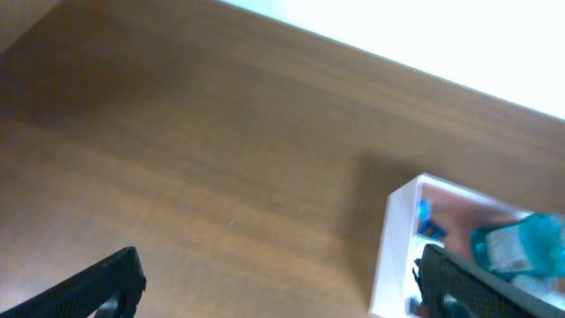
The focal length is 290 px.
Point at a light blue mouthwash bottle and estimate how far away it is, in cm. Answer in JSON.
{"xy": [518, 248], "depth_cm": 38.4}
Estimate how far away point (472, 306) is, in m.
0.070
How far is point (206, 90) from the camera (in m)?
0.531
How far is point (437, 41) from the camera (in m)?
0.571
